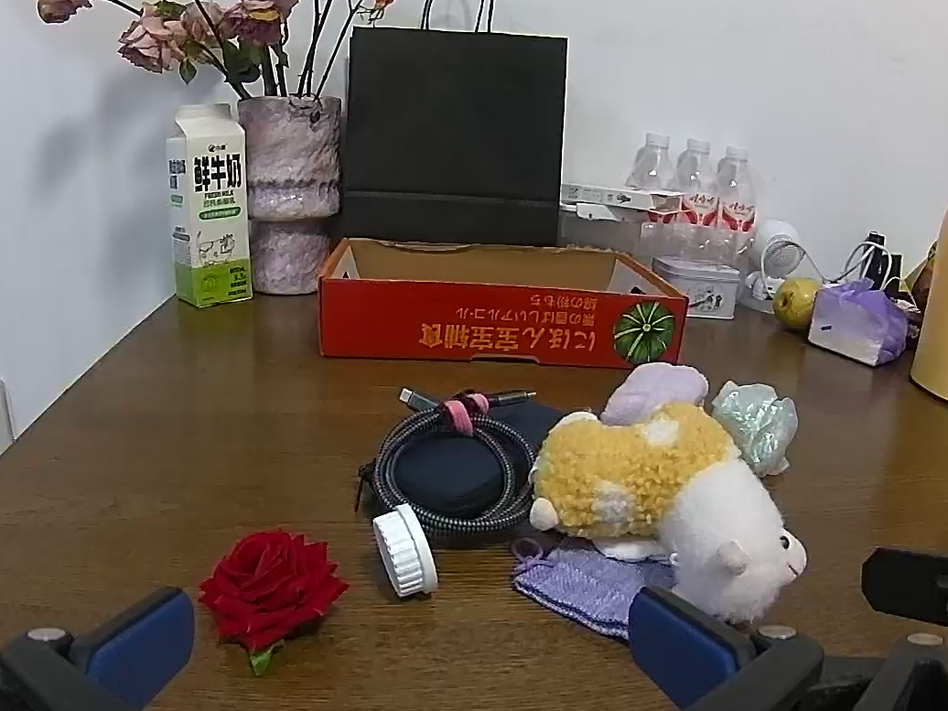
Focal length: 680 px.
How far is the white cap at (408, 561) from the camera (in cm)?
29.3
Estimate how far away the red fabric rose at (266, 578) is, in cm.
27.2
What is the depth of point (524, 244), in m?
0.769
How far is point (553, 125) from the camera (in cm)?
71.0
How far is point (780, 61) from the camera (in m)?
0.768
